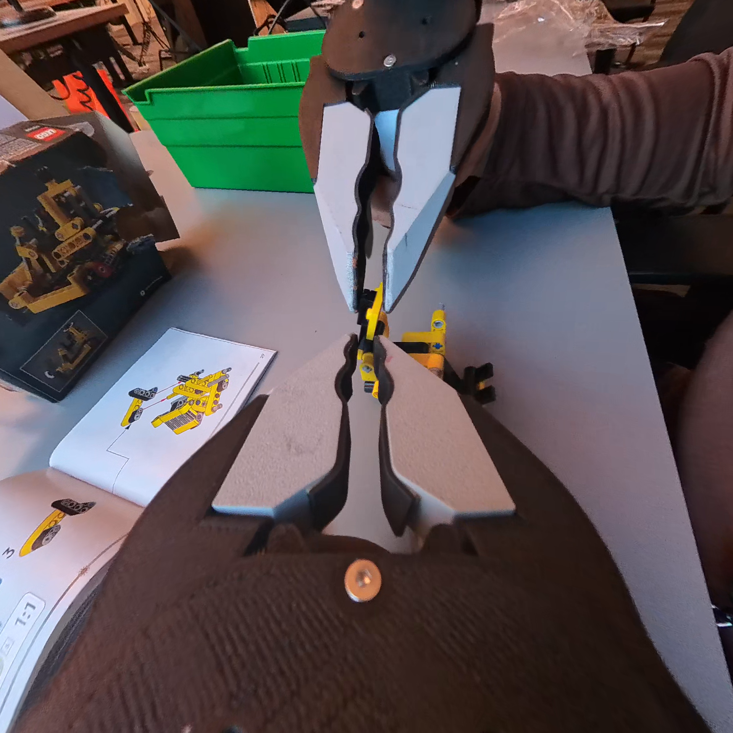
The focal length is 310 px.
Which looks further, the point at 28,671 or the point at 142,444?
the point at 142,444

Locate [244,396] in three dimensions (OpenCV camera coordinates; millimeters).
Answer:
(-82, 20, 208)

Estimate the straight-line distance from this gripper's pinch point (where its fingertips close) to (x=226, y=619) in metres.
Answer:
0.121

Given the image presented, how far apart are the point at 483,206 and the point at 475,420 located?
275 millimetres

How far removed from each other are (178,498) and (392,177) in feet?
0.626

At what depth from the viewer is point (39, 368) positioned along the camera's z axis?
0.680 feet

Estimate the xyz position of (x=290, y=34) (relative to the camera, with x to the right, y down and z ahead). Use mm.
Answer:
(-99, -433, 400)

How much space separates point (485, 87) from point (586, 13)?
546 mm

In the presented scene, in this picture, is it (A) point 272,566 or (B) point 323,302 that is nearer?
(A) point 272,566

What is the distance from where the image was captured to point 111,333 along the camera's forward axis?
25.3 cm

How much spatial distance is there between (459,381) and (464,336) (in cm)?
5.1

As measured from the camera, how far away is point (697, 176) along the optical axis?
0.841 feet

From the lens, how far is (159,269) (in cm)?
28.2

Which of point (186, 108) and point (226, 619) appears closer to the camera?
point (226, 619)

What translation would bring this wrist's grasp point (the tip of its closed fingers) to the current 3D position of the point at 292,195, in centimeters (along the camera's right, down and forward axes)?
(-8.8, -18.8, 21.2)

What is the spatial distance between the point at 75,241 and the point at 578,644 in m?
0.312

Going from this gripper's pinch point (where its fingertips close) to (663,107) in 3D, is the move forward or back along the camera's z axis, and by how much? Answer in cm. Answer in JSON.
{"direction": "forward", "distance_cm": 8.2}

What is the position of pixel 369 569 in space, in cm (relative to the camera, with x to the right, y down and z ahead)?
(0.1, 3.4, 5.2)

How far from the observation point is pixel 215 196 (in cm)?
38.4

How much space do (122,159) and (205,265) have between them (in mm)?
95

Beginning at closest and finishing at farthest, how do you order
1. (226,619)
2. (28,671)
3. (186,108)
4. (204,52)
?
(226,619), (28,671), (186,108), (204,52)

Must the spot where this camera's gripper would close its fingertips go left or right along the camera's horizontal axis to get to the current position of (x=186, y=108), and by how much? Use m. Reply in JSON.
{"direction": "left", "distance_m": 0.184}

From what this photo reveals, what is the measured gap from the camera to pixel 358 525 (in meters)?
0.158

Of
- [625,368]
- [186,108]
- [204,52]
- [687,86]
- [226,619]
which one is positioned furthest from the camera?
[204,52]

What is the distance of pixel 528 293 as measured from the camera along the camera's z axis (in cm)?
23.6

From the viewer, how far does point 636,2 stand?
1.171 metres

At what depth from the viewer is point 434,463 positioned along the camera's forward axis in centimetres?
7.4
